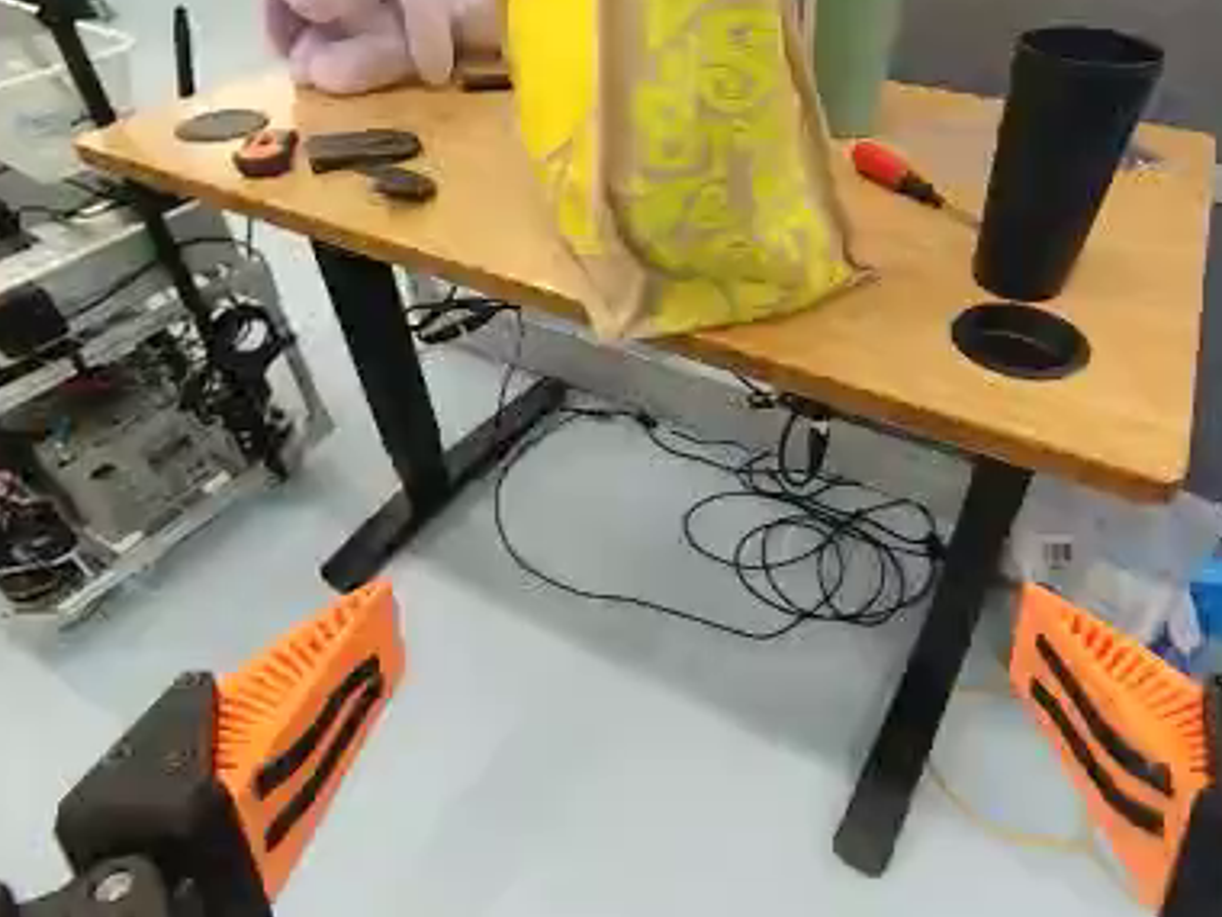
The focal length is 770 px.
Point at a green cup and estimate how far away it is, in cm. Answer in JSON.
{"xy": [857, 4], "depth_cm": 72.9}
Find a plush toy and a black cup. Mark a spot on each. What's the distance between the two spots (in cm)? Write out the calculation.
Plush toy: pixel (371, 4), depth ≈ 85.9 cm
Black cup: pixel (1078, 78), depth ≈ 47.3 cm
Gap across the image ≈ 66.4 cm
Depth gap = 85.9 − 47.3 = 38.6 cm
Straight-line distance = √(gap across the image² + depth gap²) = √(66.4² + 38.6²) = 76.8 cm
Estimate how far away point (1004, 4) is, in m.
0.959
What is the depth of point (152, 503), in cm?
119.5
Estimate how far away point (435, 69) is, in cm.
91.4
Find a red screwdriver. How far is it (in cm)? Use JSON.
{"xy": [879, 165], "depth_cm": 73.0}
